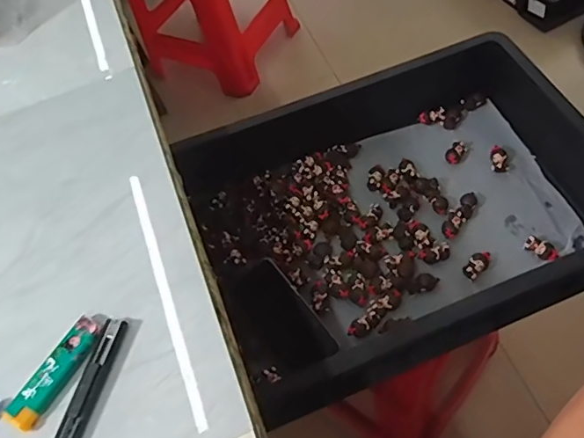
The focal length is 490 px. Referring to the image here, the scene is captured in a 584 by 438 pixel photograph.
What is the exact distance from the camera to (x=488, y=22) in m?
1.455

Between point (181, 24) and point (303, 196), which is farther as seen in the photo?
point (181, 24)

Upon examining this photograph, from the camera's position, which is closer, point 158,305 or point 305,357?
point 158,305

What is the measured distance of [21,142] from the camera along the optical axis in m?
0.516

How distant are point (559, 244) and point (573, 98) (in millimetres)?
965

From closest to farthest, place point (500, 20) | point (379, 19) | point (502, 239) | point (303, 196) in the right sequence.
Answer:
point (502, 239) → point (303, 196) → point (500, 20) → point (379, 19)

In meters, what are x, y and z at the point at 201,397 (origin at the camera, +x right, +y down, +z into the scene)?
(-0.059, 0.121, 0.350)

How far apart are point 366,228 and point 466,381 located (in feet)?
1.712

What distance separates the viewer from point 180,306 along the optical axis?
39.0 cm

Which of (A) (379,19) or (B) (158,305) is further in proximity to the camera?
(A) (379,19)

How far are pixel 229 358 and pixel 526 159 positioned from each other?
58.9 cm

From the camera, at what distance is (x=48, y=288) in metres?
0.422

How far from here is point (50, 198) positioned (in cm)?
47.4

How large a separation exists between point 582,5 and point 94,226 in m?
1.648

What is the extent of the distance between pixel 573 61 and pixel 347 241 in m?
1.155

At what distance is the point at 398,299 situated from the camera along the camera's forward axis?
659mm

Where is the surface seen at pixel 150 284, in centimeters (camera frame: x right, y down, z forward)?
(-10.9, 5.1, 41.2)

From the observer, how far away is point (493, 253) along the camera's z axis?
0.667m

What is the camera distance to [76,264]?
431 millimetres

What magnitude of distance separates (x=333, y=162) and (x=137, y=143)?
1.232 ft

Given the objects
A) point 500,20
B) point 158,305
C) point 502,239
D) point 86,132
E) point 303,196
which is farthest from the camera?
point 500,20

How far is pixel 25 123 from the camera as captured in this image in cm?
52.8

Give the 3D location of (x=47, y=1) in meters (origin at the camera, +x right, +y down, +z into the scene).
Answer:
(-0.301, -0.272, 0.653)
